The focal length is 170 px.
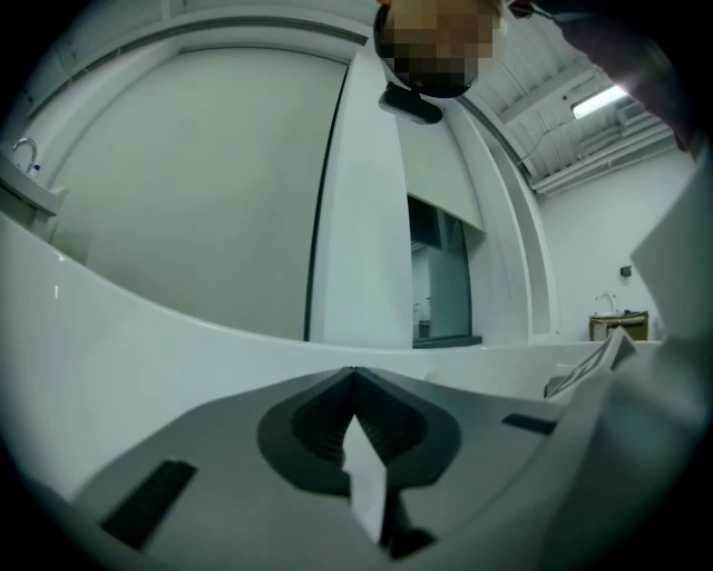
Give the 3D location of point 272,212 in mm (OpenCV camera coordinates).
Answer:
(-256, -230, 457)

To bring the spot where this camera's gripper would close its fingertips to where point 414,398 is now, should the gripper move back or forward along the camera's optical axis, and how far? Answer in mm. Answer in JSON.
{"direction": "back", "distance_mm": 46}

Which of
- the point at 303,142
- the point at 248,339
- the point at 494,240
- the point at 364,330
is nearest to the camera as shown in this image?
the point at 248,339

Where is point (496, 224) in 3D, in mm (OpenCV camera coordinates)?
(963, -435, 921)

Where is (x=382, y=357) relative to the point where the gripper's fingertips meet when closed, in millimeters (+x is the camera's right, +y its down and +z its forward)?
(44, 83, 204)

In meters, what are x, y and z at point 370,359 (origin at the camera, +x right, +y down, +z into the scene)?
(0.027, 0.137, 0.304)

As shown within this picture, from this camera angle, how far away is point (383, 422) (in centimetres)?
7.5

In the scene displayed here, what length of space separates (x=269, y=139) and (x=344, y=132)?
0.30 metres

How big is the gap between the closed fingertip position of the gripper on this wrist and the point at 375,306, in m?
0.27

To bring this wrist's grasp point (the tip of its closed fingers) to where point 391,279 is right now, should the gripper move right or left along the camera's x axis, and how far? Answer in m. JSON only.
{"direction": "right", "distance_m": 0.077}

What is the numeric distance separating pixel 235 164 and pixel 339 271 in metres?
0.53

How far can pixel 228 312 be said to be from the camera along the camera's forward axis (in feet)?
1.27

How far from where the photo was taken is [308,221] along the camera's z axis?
0.50m

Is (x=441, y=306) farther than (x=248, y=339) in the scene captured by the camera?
Yes

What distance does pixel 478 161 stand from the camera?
95.3 cm

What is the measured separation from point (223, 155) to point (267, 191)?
0.24m

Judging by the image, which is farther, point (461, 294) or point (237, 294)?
point (461, 294)

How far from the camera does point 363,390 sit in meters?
0.09

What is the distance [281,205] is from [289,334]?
391 millimetres

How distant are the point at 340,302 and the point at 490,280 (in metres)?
1.13

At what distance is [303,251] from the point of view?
489mm

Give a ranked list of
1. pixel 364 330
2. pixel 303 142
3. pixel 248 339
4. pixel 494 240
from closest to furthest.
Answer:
pixel 248 339 < pixel 364 330 < pixel 303 142 < pixel 494 240

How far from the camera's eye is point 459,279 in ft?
3.78

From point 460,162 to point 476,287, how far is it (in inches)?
38.04

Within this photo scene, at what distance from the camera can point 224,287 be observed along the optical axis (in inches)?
15.17

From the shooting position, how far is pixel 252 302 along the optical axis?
1.363 ft

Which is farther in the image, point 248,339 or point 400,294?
point 400,294
